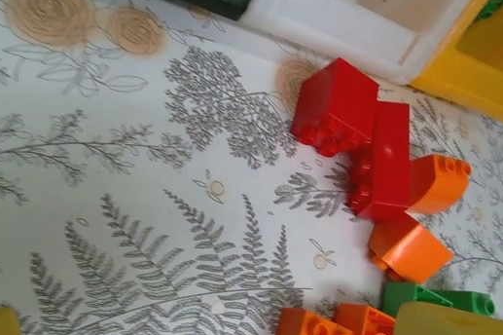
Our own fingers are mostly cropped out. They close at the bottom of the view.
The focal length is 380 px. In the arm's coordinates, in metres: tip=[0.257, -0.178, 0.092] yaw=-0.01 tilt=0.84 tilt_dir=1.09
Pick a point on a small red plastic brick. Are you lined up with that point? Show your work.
Small red plastic brick: pixel (336, 109)
Going straight down, the gripper lands at: (124, 309)
Error right in the picture ≈ 0.099 m
Error up in the picture ≈ 0.097 m
Picture right, in the arm's axes = (cos(yaw), sin(yaw)) = (cos(-0.01), sin(-0.01)) = (1.000, -0.010)
Picture up, in the arm's axes = (-sin(yaw), cos(yaw)) = (0.010, 1.000)
Move = error right × picture right + error up × picture up = 0.099 × (1.000, -0.010) + 0.097 × (0.010, 1.000) = (0.100, 0.096) m
Goal = tip + move = (0.257, -0.178) + (0.100, 0.096) = (0.357, -0.082) m
Length of the move = √(0.100² + 0.096²) = 0.139 m
Lined up (within 0.02 m)? 0.139 ≥ 0.02, so no
